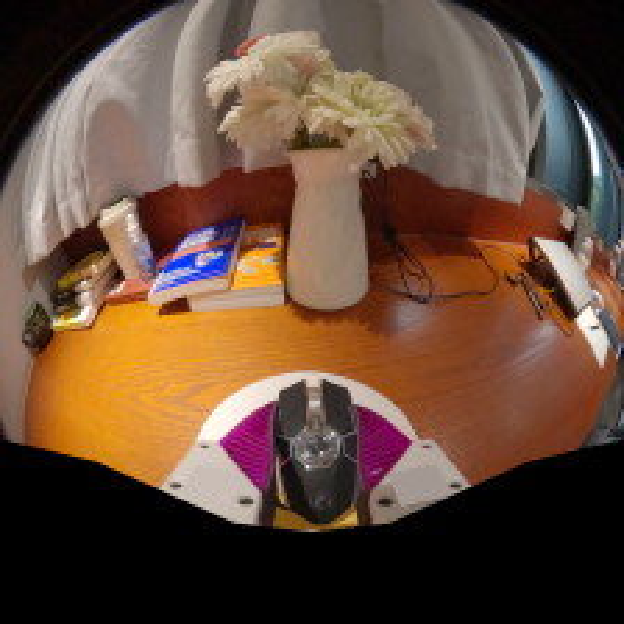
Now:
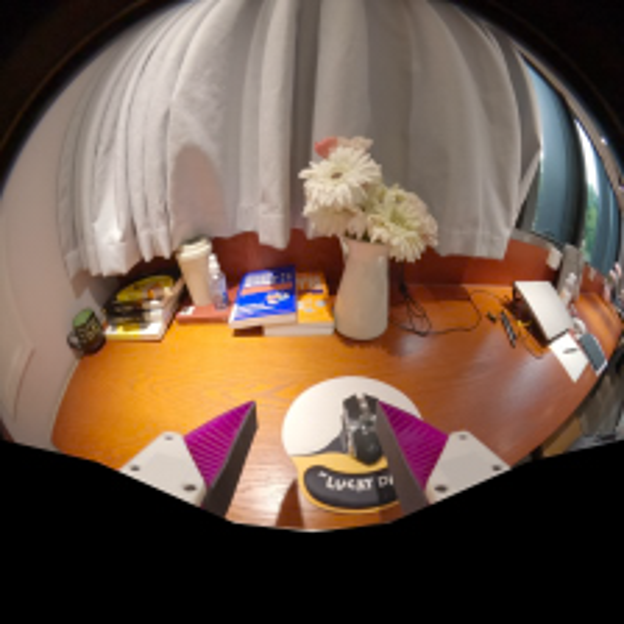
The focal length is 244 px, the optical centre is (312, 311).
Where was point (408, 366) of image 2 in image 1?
[400, 351]
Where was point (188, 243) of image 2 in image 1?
[107, 207]
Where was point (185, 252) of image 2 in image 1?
[104, 217]
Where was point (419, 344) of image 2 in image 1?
[417, 314]
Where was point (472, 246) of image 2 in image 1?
[483, 180]
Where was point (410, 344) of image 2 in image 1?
[404, 315]
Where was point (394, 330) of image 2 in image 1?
[379, 295]
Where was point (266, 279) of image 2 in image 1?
[204, 238]
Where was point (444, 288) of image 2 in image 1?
[447, 241]
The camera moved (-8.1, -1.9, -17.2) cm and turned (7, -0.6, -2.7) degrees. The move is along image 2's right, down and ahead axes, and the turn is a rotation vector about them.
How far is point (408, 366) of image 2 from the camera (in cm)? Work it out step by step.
Same point in image 1: (400, 351)
Lens distortion: too large to triangulate
Estimated depth ≈ 45.7 cm
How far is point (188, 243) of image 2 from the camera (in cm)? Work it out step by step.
Same point in image 1: (107, 207)
Lens distortion: too large to triangulate
Estimated depth ≈ 48.2 cm
